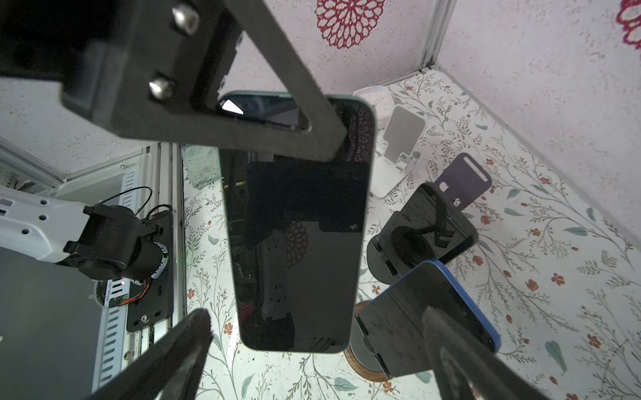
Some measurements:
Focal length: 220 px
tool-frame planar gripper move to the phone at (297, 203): left 1.1 cm and up 3.6 cm
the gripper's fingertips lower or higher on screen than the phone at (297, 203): lower
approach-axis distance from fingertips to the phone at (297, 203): 3.3 cm
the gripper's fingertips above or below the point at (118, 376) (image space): above
